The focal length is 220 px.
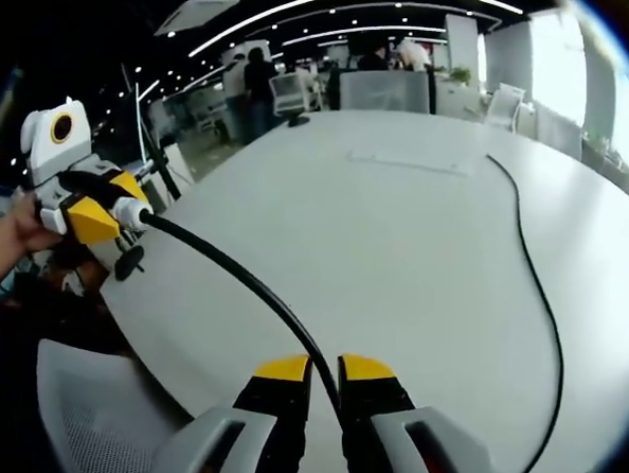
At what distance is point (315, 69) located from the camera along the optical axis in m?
2.857

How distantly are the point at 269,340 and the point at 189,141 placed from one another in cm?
528.1

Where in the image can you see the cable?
[251,282]

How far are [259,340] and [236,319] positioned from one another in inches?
1.82

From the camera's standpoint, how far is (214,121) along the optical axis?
3819mm

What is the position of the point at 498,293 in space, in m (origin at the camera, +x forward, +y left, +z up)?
(0.204, -0.230, -0.067)

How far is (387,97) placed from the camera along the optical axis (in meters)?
0.897

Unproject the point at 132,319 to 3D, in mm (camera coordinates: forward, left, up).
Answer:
(275, 318, -139)

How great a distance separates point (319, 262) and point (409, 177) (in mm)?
275

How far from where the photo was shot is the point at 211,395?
183 mm

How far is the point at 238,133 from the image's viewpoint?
11.113ft

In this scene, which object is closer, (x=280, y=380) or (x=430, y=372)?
(x=280, y=380)

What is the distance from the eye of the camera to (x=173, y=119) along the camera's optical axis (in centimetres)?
393.8

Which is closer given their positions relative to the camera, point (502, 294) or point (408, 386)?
point (408, 386)

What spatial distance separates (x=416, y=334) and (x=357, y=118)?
883 mm

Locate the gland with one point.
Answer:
(137,214)

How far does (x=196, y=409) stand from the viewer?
0.552 feet

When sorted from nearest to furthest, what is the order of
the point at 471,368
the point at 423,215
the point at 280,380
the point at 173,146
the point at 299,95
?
the point at 280,380 → the point at 471,368 → the point at 423,215 → the point at 173,146 → the point at 299,95

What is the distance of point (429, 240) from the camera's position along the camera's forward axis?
29.2 cm
